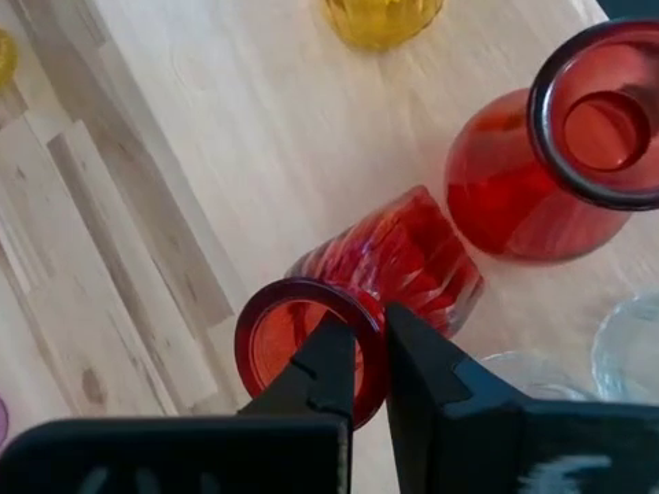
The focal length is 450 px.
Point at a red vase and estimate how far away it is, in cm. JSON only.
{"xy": [593, 146], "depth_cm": 10.8}
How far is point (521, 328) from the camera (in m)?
0.195
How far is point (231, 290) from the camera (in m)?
0.378
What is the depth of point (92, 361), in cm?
40.2
